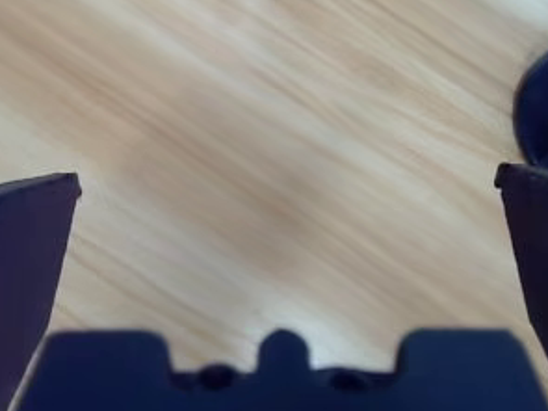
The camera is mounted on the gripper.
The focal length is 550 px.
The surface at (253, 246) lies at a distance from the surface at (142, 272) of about 0.064 m.
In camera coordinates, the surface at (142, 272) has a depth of 0.312 m.
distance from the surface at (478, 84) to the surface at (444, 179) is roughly 0.067 m
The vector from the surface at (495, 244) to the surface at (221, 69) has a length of 0.196 m.
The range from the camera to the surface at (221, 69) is 0.335 m.
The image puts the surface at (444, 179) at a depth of 0.335 m.
